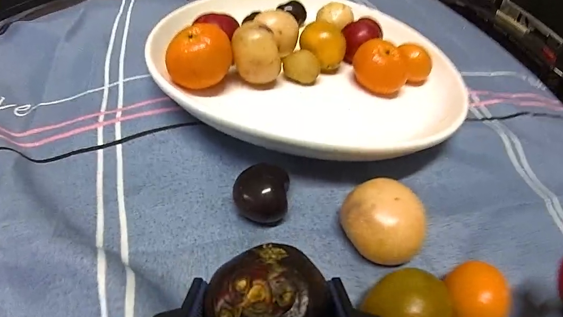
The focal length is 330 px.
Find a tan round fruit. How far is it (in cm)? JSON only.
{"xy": [384, 219], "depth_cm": 14.4}
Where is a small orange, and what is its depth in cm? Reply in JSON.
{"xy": [478, 299], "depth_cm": 11.7}
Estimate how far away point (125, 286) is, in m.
0.139
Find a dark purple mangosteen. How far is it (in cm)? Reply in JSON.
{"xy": [266, 311], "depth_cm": 10.1}
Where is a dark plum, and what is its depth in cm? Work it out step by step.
Pixel: (261, 201)
Edge pixels: (258, 224), (262, 163)
Apparent size = sqrt((262 - 258)**2 + (224 - 163)**2) = 61 px
Real size ~ 3.2 cm
Distance from the camera = focal length * real size / apparent size = 330 * 3.2 / 61 = 17.3 cm
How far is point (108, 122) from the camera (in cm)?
20.6
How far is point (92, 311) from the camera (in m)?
0.127
